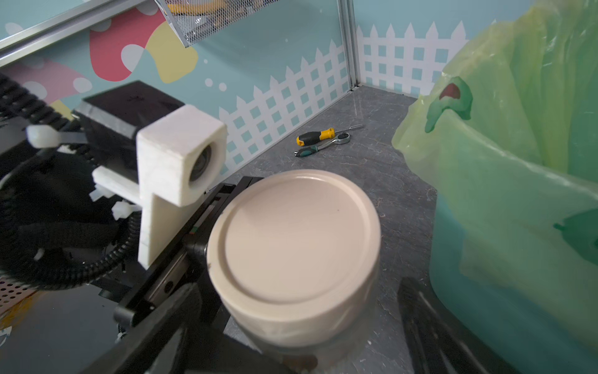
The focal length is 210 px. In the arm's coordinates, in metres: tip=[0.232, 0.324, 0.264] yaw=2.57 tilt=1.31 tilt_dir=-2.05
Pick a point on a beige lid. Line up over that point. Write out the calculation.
Beige lid: at (293, 246)
Where the gripper would land: (295, 300)
Error right in the image ~ 0.006 m
Error up in the image ~ 0.012 m
Image right, in the arm's axes = (cos(yaw), sin(yaw)) = (cos(2.57), sin(2.57)) = (-0.841, 0.541)
Image up, in the arm's axes = (-sin(yaw), cos(yaw)) = (-0.541, -0.841)
Move = error right * image right + error up * image up = 0.006 * (-0.841, 0.541) + 0.012 * (-0.541, -0.841) = (-0.012, -0.007) m
New position = tip + move = (0.232, 0.324) + (-0.012, -0.007) = (0.220, 0.317) m
Distance to move = sqrt((-0.012)**2 + (-0.007)**2) = 0.014 m
Lined up already (within 0.02 m)? 0.014 < 0.02, so yes
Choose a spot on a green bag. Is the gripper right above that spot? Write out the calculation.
Green bag: at (511, 138)
Where the gripper would land: (295, 300)
Error right in the image ~ 0.156 m
Error up in the image ~ 0.096 m
Image right, in the arm's axes = (cos(yaw), sin(yaw)) = (cos(2.57), sin(2.57)) = (-0.841, 0.541)
Image up, in the arm's axes = (-sin(yaw), cos(yaw)) = (-0.541, -0.841)
Move = error right * image right + error up * image up = 0.156 * (-0.841, 0.541) + 0.096 * (-0.541, -0.841) = (-0.183, 0.004) m
New position = tip + move = (0.232, 0.324) + (-0.183, 0.004) = (0.049, 0.328) m
Distance to move = sqrt((-0.183)**2 + 0.004**2) = 0.183 m
Lined up (within 0.02 m)? 0.183 >= 0.02, so no
